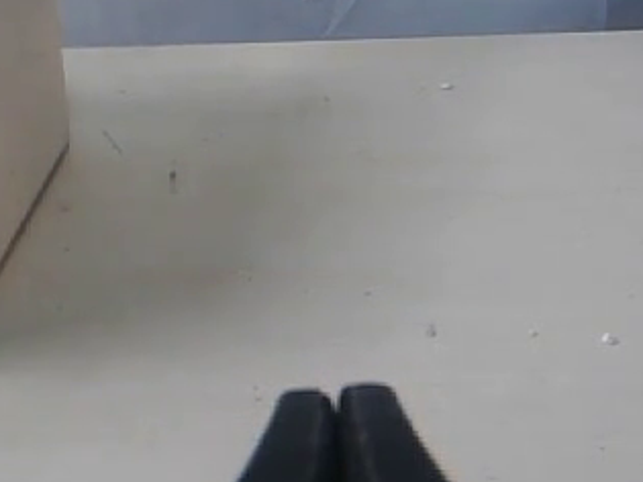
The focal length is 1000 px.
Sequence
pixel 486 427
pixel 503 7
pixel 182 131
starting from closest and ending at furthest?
pixel 486 427 < pixel 182 131 < pixel 503 7

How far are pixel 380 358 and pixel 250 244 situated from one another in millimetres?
105

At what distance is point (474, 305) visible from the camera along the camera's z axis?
0.447 m

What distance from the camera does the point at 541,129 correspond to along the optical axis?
0.583 m

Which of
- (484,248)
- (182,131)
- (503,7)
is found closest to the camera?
(484,248)

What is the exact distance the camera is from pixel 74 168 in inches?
22.13

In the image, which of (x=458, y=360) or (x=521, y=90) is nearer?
(x=458, y=360)

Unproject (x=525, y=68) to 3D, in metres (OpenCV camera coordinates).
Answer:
(0.134, -0.113, 0.654)

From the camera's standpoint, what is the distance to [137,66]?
2.223 ft

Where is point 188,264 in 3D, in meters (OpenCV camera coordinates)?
(-0.063, 0.011, 0.480)

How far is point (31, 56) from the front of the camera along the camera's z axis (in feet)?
1.634

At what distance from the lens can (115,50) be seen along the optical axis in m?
0.702

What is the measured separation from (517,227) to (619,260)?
2.04 inches

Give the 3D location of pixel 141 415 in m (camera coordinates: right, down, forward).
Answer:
(-0.070, 0.068, 0.396)

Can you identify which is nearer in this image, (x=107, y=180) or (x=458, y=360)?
(x=458, y=360)

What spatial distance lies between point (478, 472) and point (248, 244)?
6.95 inches

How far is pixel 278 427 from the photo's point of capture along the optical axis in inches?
4.22

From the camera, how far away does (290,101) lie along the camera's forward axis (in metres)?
0.625

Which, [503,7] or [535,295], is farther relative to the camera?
[503,7]

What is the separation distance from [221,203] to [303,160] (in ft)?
0.197

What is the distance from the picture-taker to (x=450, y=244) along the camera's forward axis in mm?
487

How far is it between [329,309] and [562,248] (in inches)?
4.68

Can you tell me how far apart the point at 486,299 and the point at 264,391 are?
111mm
